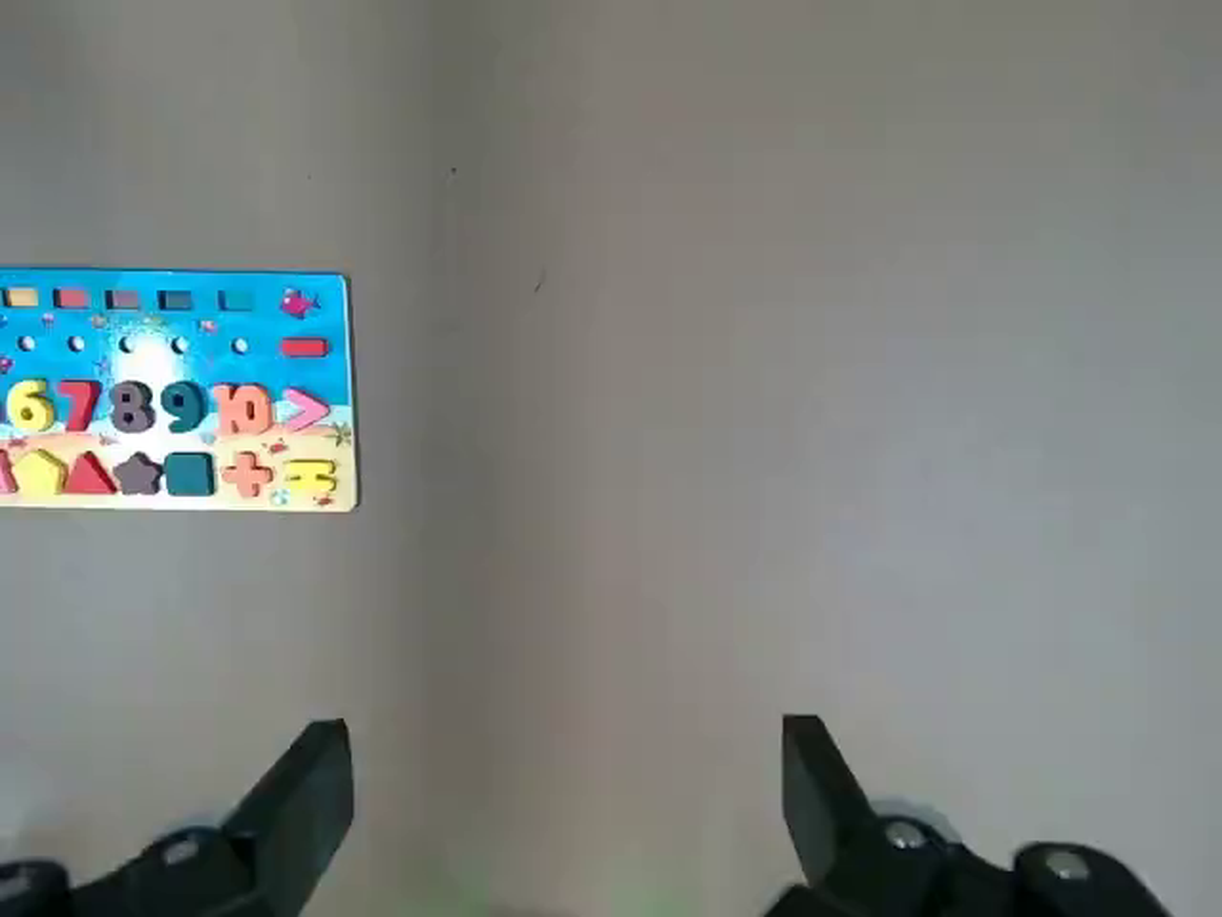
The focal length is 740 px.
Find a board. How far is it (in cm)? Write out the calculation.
Location: (163, 390)
Edges: (177, 507), (181, 272)
Size in pixels = √((181 − 177)² + (507 − 272)²) = 235 px
Real size ≈ 17.6 cm
Distance from the camera = focal length × real size / size in pixels = 740 × 17.6 / 235 = 55.4 cm
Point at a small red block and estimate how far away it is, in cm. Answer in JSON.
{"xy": [86, 478], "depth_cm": 55.9}
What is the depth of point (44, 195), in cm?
52.4
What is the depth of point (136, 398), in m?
0.546
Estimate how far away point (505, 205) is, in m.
0.529
